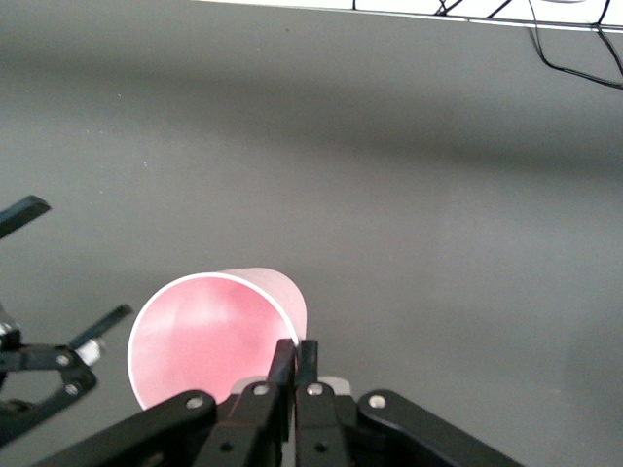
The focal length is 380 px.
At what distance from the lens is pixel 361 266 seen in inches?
21.59

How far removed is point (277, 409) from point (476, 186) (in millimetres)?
492

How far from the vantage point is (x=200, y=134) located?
554mm

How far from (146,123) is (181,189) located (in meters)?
0.112

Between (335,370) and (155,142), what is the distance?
1.421ft

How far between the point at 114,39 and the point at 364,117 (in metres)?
0.389

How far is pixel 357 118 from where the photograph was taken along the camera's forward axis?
0.535 metres

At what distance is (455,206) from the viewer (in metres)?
0.533

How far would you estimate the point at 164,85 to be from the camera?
553 millimetres

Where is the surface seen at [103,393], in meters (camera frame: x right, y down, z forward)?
(-0.334, 0.252, 0.591)

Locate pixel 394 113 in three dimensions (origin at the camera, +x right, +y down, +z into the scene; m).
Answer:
(0.114, -0.172, 0.531)

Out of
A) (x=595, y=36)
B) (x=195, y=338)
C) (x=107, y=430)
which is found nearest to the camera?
(x=107, y=430)

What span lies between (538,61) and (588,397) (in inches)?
18.94

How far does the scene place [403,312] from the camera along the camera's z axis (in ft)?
1.797

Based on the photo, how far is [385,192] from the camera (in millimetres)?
539

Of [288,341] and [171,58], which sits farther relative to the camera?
[171,58]

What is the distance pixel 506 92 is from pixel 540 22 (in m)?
0.103

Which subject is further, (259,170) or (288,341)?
(259,170)

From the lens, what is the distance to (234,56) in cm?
54.3

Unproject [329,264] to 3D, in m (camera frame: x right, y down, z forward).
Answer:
(0.022, 0.043, 0.552)

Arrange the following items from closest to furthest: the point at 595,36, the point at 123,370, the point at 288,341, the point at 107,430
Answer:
the point at 107,430
the point at 288,341
the point at 595,36
the point at 123,370

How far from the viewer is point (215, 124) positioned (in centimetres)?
55.1

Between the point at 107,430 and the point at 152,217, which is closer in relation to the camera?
the point at 107,430
